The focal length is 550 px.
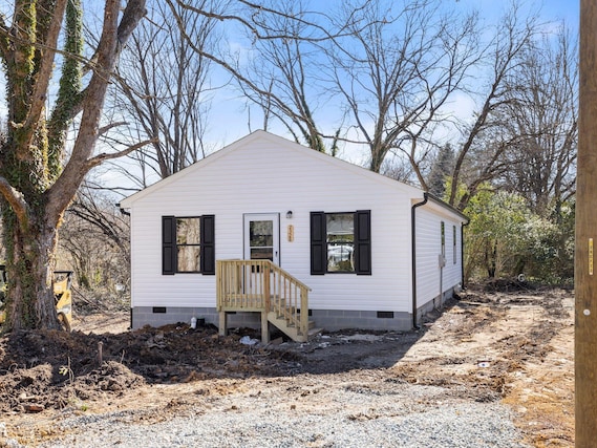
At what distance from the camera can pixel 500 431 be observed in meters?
4.62

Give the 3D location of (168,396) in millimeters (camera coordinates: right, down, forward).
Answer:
(-1499, 1984, 6326)

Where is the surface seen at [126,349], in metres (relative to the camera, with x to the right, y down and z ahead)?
(-2.53, 1.85, 8.07)

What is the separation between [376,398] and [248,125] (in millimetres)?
21184

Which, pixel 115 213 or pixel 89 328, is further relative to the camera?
pixel 115 213

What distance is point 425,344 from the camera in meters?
9.64

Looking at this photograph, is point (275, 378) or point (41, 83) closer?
point (275, 378)

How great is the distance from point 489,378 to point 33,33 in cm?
873

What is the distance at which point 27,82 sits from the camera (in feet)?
31.2

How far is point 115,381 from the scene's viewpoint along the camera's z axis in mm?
6698

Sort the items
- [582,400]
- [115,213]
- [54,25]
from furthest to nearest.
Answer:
[115,213] > [54,25] > [582,400]

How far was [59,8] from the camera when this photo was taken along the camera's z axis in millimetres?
8303

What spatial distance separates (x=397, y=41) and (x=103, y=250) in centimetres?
1557

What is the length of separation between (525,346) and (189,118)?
1862 cm

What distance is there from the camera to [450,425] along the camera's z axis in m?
4.83

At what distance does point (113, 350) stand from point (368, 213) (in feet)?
18.5

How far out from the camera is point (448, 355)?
8657 mm

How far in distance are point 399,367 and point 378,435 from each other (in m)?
3.24

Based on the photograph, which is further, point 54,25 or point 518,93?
point 518,93

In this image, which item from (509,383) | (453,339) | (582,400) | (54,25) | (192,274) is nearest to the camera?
(582,400)

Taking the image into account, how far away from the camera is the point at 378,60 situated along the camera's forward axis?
25162 millimetres

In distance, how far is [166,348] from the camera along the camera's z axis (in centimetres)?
889

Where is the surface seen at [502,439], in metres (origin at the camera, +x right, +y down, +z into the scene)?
(1.66, 1.76, 4.44)
